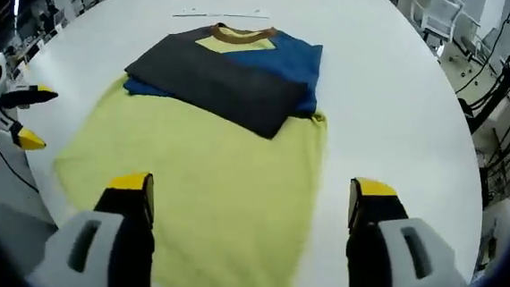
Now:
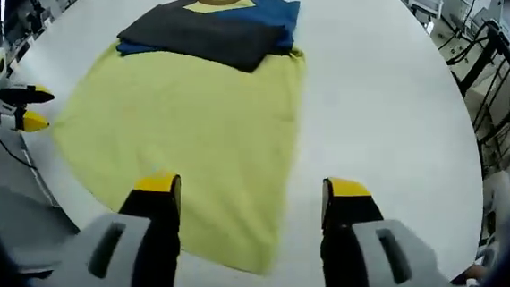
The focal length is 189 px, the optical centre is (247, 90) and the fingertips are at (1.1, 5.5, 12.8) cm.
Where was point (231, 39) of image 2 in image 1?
[248, 94]
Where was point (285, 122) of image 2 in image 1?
[303, 200]
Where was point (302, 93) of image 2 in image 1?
[323, 167]
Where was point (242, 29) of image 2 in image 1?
[261, 82]
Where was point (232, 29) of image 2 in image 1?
[250, 79]
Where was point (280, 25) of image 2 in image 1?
[302, 82]
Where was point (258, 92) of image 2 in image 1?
[276, 165]
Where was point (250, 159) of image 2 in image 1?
[264, 235]
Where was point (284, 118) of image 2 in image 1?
[302, 196]
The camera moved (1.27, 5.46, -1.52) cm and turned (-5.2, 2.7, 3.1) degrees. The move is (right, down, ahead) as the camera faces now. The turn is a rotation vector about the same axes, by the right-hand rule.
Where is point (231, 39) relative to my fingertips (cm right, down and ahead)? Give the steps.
In image 1: (248, 94)
Lens distortion: small
With the camera's turn undone = (248, 94) rotated by (5.2, -2.7, -3.1) degrees = (239, 77)
Parallax in y = 77 - 39 = 38 px
Pixels from centre = 77 - 90 = -13 px
Depth = (focal length * move down - pixels from centre * move ahead) / parallax = (189 * 5.46 - (-13) * (-1.52)) / 38 = (1031.94 - 19.76) / 38 = 1012.18 / 38 = 26.6 cm
Right of the camera ~ -2.4 cm
Down from the camera ~ -7.4 cm
From the fingertips = (right, down, depth) - fingertips = (-2.4, -7.4, 26.6) - (1.1, 5.5, 12.8) = (-3.5, -12.9, 13.8) cm
Between the fingers? no
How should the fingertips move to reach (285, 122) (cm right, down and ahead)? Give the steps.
In image 1: (303, 200)
Lens distortion: too large to triangulate
Depth by eye ~ 17.4 cm
Right of the camera = (x - centre x) * depth / focal length = (285 - 247) * 17.4 / 189 = 3.5 cm
Down from the camera = (y - centre y) * depth / focal length = (122 - 90) * 17.4 / 189 = 2.9 cm
From the fingertips = (right, down, depth) - fingertips = (3.5, 2.9, 17.4) - (1.1, 5.5, 12.8) = (2.4, -2.6, 4.6) cm
Between the fingers? no
